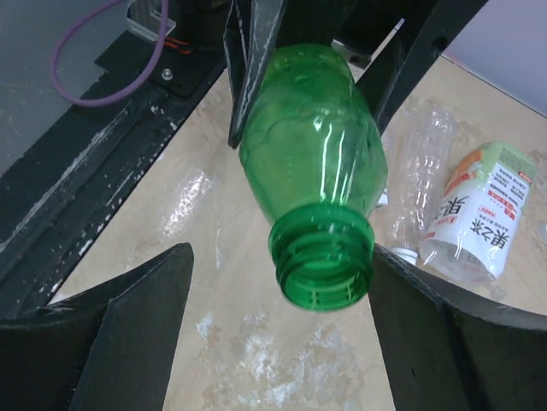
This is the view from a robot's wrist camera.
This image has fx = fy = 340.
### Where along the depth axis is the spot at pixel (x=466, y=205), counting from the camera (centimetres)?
37.7 cm from the camera.

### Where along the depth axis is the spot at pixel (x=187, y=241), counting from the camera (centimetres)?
36.4 cm from the camera.

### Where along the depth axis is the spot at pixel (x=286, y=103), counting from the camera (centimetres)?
12.7 cm from the camera.

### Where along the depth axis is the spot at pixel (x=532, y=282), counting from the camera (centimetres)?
45.0 cm from the camera.

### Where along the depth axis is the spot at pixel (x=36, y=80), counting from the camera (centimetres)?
37.8 cm from the camera.

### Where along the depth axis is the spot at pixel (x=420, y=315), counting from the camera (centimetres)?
9.0 cm from the camera.

